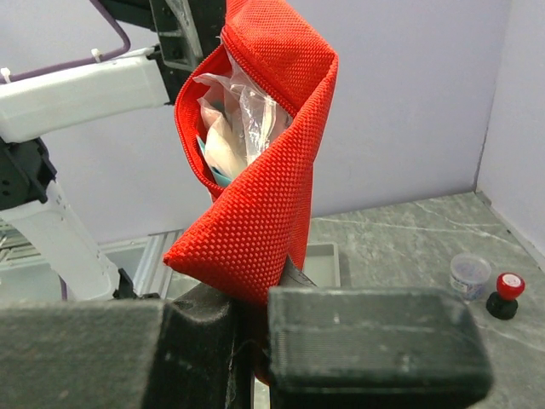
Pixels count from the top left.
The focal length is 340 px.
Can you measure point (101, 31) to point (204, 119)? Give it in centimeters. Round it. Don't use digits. Fifty-six centimetres
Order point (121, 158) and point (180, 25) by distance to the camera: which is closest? Point (180, 25)
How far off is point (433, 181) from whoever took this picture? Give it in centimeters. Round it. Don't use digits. Seventy-eight centimetres
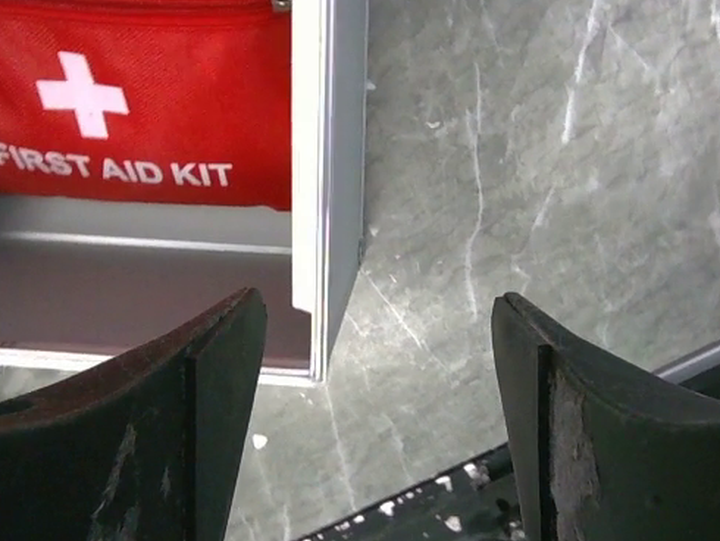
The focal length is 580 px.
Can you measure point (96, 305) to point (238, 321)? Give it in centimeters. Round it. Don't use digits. Fourteen centimetres
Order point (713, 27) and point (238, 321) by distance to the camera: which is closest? Point (238, 321)
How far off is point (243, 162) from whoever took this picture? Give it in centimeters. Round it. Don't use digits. Twenty-six centimetres
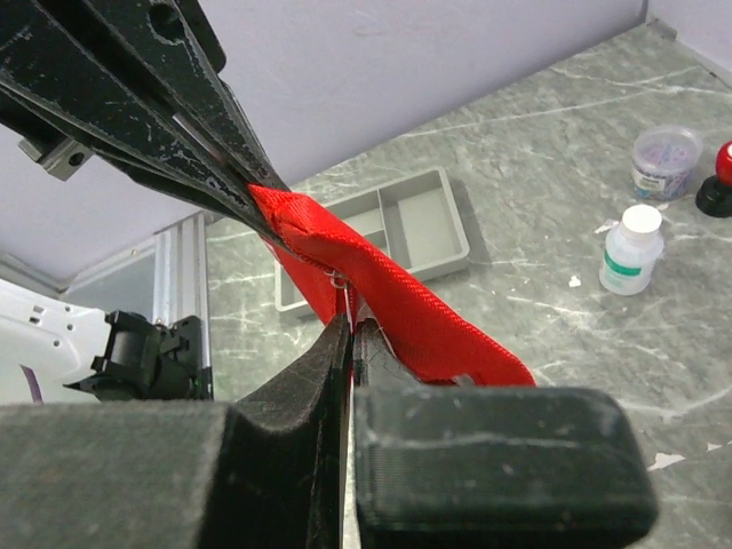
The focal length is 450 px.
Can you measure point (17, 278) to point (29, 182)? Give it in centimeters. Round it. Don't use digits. Eighteen centimetres
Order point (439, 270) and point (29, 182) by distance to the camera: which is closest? Point (439, 270)
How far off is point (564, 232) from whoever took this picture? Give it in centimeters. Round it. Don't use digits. Fifty centimetres
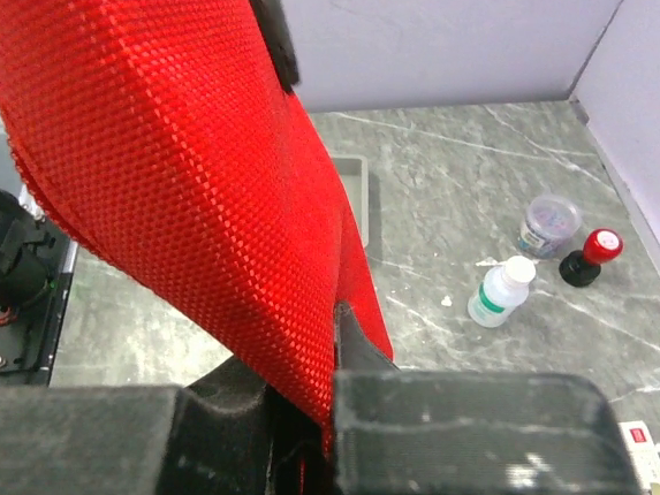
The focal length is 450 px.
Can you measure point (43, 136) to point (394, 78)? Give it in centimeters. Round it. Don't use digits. Sixty-seven centimetres
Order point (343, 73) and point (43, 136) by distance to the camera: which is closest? Point (43, 136)
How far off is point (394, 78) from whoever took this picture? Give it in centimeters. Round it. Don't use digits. Sixty-seven centimetres
